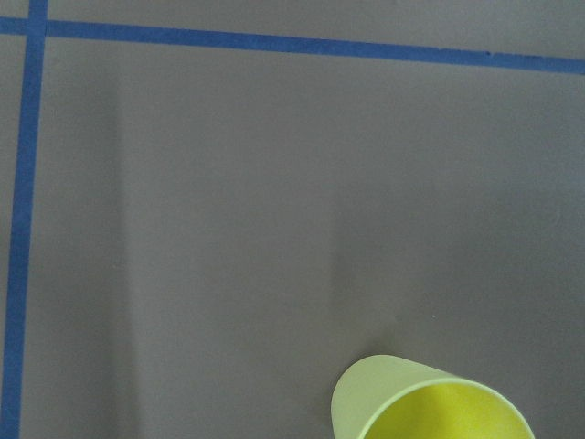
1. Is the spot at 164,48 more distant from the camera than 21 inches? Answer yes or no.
No
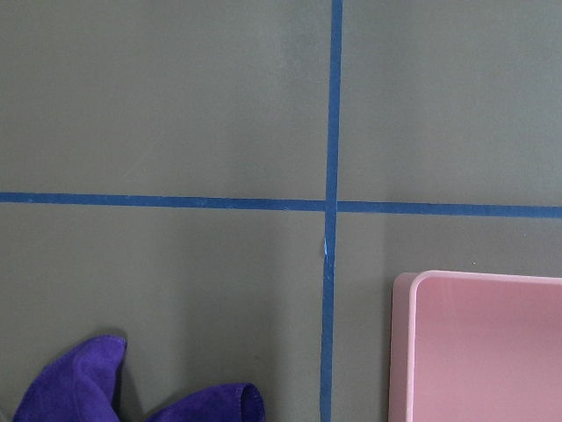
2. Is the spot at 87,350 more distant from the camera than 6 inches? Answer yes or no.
Yes
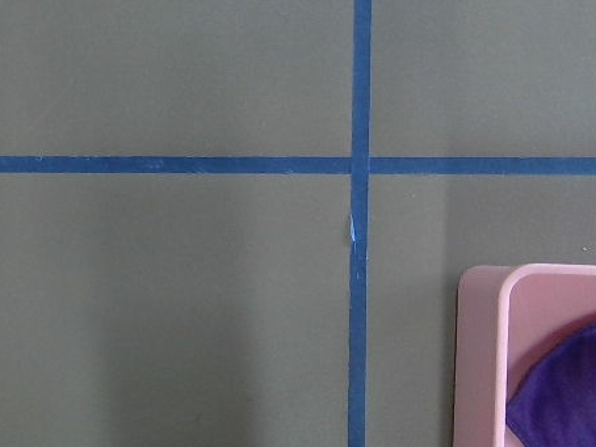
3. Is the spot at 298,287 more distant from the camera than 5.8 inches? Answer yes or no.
Yes
